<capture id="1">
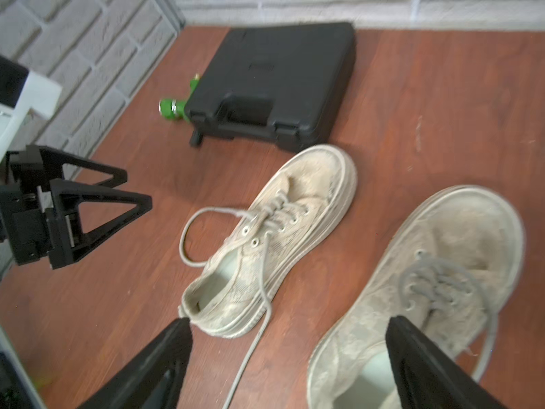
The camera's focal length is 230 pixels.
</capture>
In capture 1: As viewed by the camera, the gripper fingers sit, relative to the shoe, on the left.
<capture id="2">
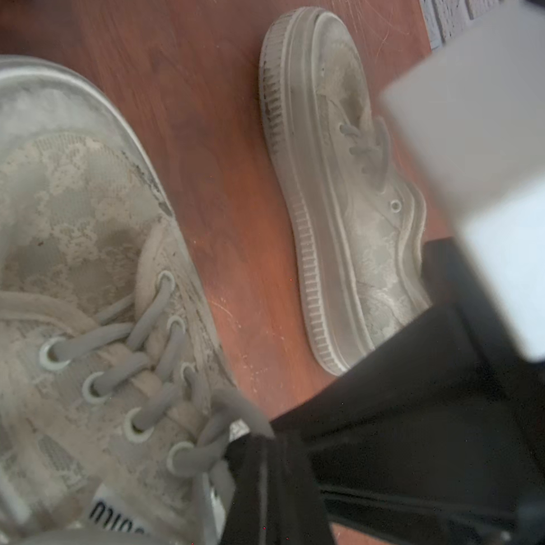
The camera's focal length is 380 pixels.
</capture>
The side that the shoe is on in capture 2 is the right.
